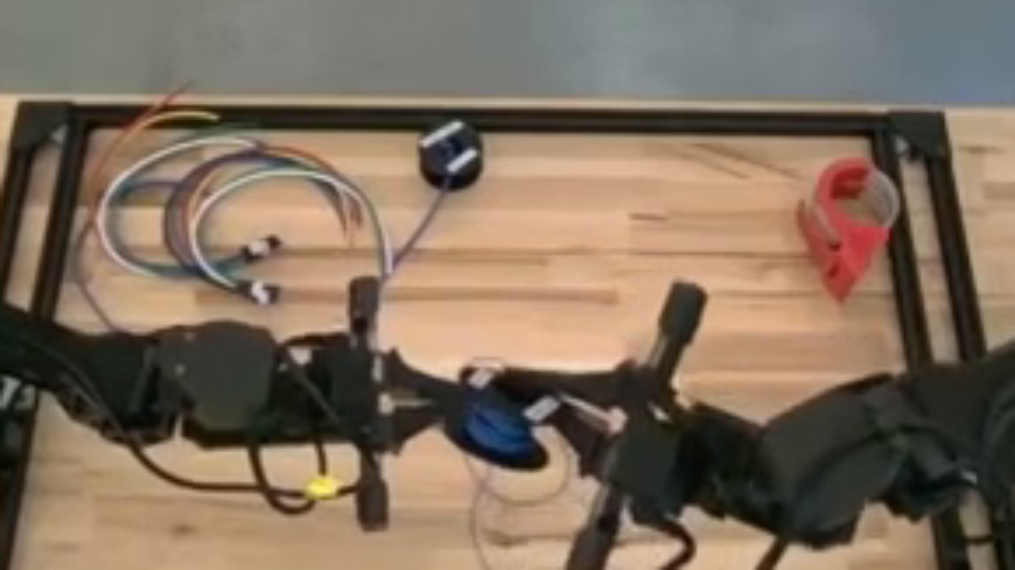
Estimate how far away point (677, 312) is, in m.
0.621
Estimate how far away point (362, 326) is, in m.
0.836
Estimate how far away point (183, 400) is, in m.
0.761
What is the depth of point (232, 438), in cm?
79.4
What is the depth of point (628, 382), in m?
0.637
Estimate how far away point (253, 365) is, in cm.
72.0
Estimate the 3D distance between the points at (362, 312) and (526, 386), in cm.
19.2
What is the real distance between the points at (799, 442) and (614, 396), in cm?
11.7
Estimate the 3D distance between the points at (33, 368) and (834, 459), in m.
0.515
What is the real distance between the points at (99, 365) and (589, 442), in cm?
35.3
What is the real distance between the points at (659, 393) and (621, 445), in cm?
3.8
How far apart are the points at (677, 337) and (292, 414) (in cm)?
29.8
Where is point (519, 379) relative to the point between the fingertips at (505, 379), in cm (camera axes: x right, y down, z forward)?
0.8, -0.1, -0.9
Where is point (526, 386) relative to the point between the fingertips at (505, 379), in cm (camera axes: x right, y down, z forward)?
1.2, 0.3, -1.1
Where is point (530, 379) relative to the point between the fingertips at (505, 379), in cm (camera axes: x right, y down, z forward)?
1.4, -0.1, -1.1
